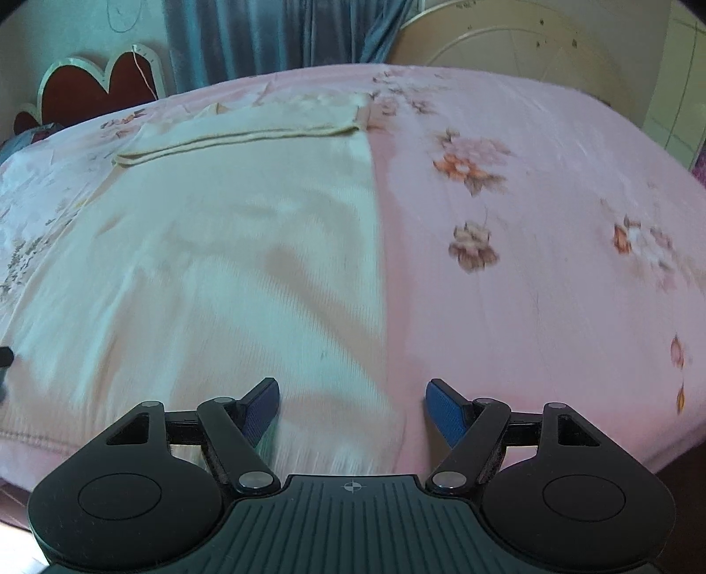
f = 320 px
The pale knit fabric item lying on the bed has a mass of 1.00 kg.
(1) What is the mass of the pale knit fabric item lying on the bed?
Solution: Its mass is 1.00 kg.
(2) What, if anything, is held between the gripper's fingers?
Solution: The gripper's fingers are open and aren't holding anything.
(3) the depth at the spot at pixel (197, 208)?
Solution: 28 cm
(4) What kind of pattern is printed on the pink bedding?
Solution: The pink bedding has a floral print.
(5) nearer the camera? the garment seen at (220, 264) or the spot at pixel (398, 122)
Solution: The garment seen at (220, 264)
(6) whats closer to the camera the spot at pixel (358, 338) or the spot at pixel (273, 266)
Solution: The spot at pixel (358, 338)
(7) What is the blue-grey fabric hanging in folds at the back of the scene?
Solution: It is a curtain.
